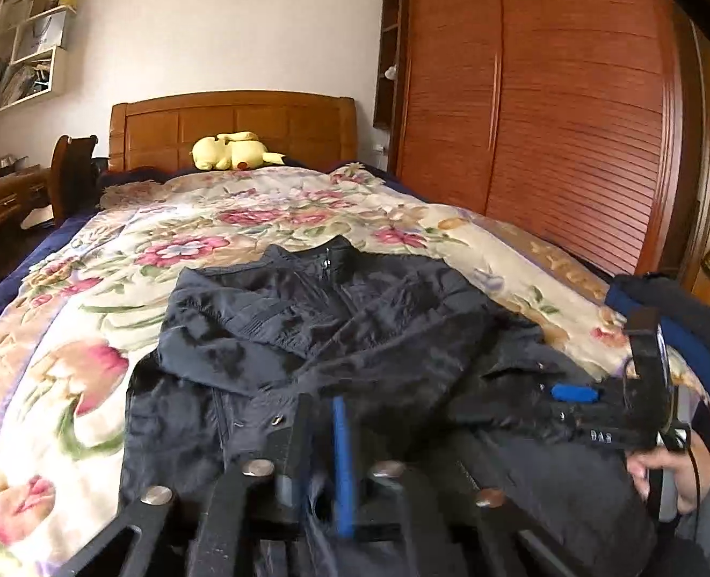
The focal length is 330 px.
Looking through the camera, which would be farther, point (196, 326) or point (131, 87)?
point (131, 87)

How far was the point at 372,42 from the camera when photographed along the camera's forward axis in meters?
1.500

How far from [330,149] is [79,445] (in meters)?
1.675

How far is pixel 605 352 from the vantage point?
0.407 metres

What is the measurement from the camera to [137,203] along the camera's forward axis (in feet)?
3.077

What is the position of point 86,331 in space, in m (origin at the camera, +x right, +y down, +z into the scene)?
(-0.336, 0.044, 0.315)

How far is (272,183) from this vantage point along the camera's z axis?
1.231 m

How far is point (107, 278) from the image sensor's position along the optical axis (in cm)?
45.3

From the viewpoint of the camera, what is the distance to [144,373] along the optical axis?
0.249 metres

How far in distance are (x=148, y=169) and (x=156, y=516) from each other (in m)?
1.534

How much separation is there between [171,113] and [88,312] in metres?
1.347

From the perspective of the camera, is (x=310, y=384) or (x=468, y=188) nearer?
(x=310, y=384)

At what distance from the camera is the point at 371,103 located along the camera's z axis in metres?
1.669

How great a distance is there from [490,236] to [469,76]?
72.1 cm

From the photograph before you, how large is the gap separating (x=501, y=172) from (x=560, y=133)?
0.856 ft

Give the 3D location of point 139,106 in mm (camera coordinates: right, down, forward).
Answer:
(-992, -917, 1163)

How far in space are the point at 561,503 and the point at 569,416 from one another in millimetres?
82

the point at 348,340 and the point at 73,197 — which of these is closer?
the point at 348,340

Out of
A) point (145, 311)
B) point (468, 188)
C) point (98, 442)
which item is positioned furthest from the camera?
point (468, 188)

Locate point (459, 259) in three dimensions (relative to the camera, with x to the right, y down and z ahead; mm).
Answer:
(212, -61, 648)

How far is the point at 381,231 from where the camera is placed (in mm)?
768

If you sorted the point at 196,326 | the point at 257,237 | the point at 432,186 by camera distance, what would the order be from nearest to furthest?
the point at 196,326
the point at 257,237
the point at 432,186

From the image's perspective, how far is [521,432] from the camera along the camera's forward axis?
0.237 meters
